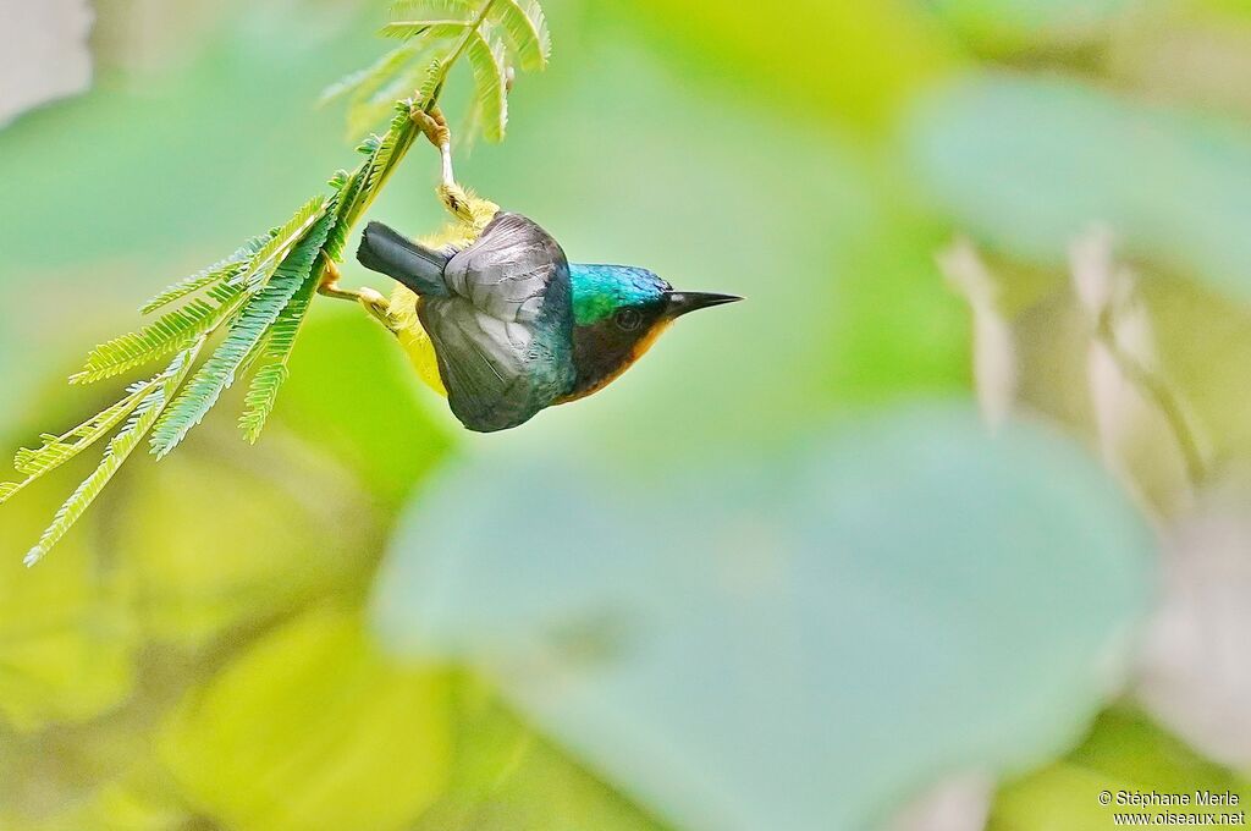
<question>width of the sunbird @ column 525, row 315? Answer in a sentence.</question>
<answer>To fit around the sunbird @ column 525, row 315, the fingers should spread 5.5 cm.</answer>
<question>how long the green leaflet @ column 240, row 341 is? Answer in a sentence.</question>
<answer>Judging from the image, the green leaflet @ column 240, row 341 is about 6.4 cm long.</answer>
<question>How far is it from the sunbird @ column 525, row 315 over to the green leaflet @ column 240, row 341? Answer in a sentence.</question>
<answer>Measured in 3D, the distance from the sunbird @ column 525, row 315 to the green leaflet @ column 240, row 341 is 9.7 cm.</answer>
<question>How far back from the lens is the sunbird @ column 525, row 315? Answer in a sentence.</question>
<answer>From the lens, the sunbird @ column 525, row 315 is about 38.6 cm away.</answer>
